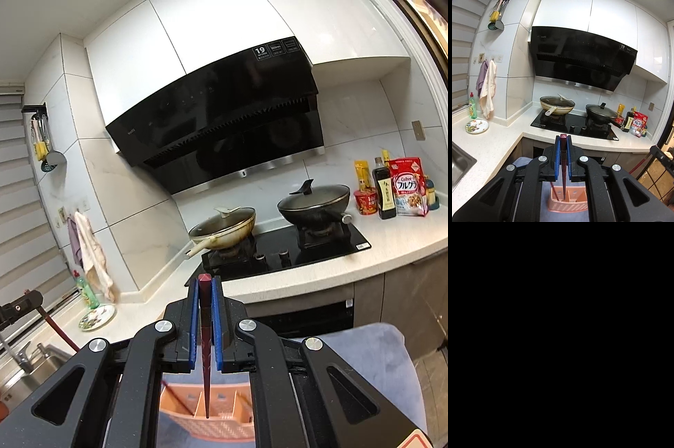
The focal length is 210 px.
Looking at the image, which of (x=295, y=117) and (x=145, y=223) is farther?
(x=145, y=223)

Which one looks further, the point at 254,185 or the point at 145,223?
the point at 254,185

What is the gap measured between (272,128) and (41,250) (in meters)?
1.28

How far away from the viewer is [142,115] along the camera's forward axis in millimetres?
762

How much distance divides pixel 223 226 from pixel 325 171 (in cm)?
63.4

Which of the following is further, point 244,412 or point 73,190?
point 73,190

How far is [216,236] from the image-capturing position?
83.7 cm

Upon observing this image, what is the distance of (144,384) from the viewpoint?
45mm

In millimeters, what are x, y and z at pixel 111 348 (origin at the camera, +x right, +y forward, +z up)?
(-40, 60, -46)

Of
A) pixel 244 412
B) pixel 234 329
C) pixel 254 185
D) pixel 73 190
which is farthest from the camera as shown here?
pixel 254 185

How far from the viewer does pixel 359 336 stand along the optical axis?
0.39m

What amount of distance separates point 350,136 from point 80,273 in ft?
5.15

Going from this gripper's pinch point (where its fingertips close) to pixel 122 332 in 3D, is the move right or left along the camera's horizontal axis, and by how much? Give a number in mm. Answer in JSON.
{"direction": "left", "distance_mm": 347}

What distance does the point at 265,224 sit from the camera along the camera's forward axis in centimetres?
118.0

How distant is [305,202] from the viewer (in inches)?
29.56

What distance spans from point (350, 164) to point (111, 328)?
1.36m

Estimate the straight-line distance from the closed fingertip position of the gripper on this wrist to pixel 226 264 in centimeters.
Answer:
80.4

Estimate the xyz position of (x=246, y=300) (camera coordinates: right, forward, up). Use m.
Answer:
(0.076, 0.674, -0.252)

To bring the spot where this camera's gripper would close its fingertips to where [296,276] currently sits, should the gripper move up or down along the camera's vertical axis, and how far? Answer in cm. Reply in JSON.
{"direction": "down", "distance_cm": 12.6}

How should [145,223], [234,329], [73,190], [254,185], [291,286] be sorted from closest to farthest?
1. [234,329]
2. [291,286]
3. [73,190]
4. [145,223]
5. [254,185]

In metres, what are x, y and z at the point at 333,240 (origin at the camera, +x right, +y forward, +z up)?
(0.434, 0.768, -0.061)

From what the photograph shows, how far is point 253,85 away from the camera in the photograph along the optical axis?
2.157ft

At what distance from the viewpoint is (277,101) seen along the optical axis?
692 mm

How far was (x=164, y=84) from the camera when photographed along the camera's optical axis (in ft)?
2.29

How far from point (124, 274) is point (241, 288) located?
1.594 feet

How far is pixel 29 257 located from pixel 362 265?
1.39m

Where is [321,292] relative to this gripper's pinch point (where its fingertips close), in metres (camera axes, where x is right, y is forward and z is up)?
(0.326, 0.484, -0.173)
